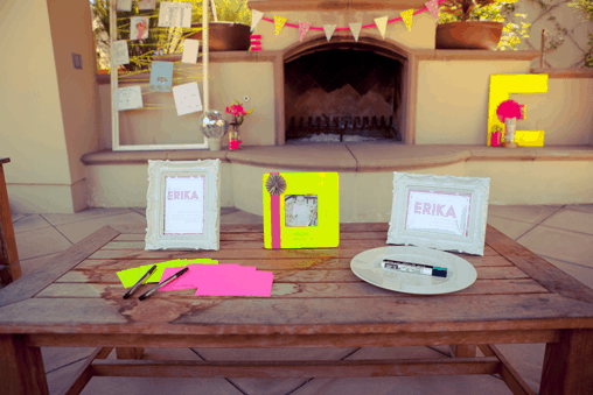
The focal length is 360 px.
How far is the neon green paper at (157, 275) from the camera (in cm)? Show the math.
Endpoints: (119, 279), (217, 260)
Actual size ≈ 23.7 cm
Size in pixels = sqrt((217 - 119)^2 + (279 - 260)^2) = 100 px
Depth = focal length * actual size / size in pixels = 360 * 23.7 / 100 = 85.3 cm
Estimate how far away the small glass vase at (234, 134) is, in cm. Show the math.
Endpoints: (234, 122), (234, 150)
Actual size ≈ 23.5 cm
Size in pixels = 150 - 122 = 28 px
Depth = focal length * actual size / size in pixels = 360 * 23.5 / 28 = 302.1 cm
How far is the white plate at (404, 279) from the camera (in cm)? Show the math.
Endpoints: (350, 263), (477, 277)
Actual size ≈ 28.8 cm
Size in pixels = sqrt((477 - 350)^2 + (277 - 263)^2) = 128 px
Depth = focal length * actual size / size in pixels = 360 * 28.8 / 128 = 81.0 cm
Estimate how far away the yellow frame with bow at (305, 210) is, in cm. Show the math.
Endpoints: (299, 172), (299, 248)
Actual size ≈ 21.0 cm
Size in pixels = 248 - 172 = 76 px
Depth = focal length * actual size / size in pixels = 360 * 21.0 / 76 = 99.5 cm
